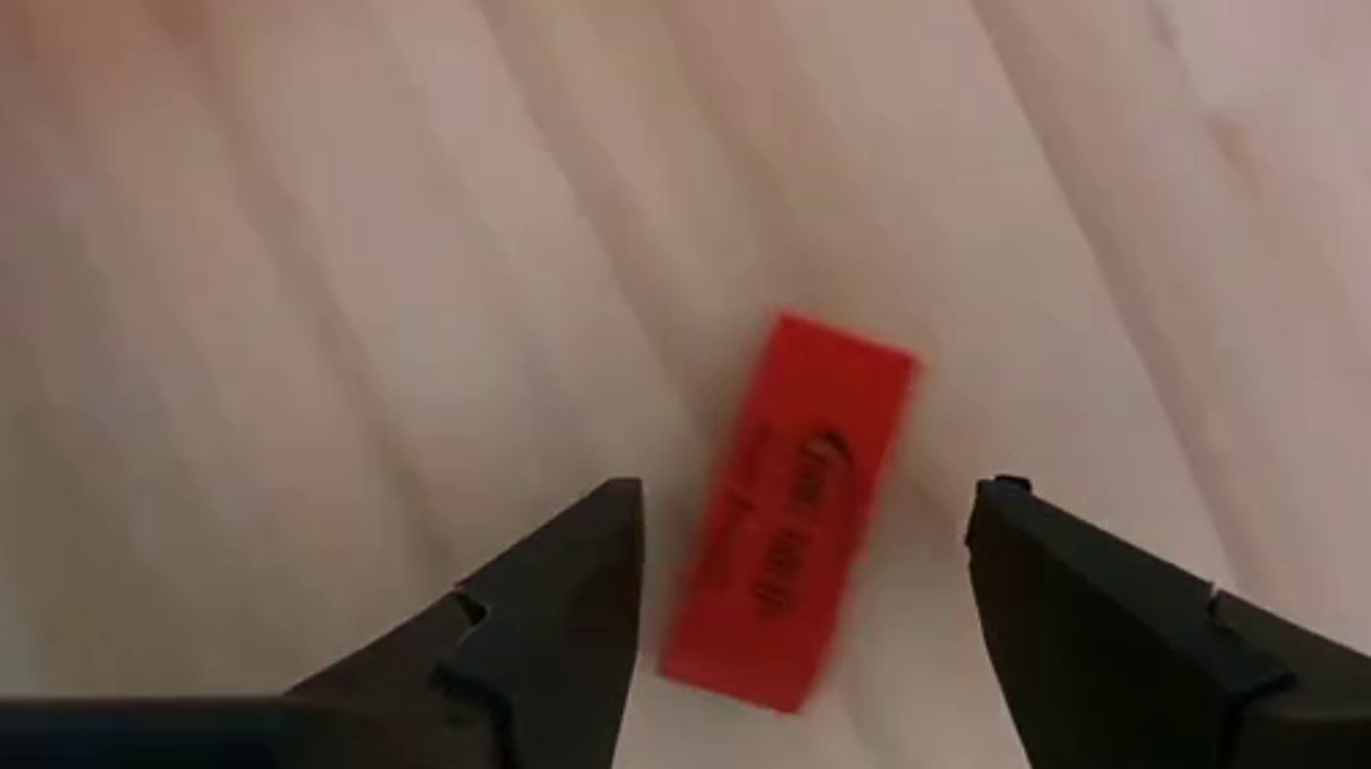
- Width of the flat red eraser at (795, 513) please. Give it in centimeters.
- 2.0cm
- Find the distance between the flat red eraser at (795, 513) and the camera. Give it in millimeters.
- 107mm
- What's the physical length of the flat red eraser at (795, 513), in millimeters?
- 47mm
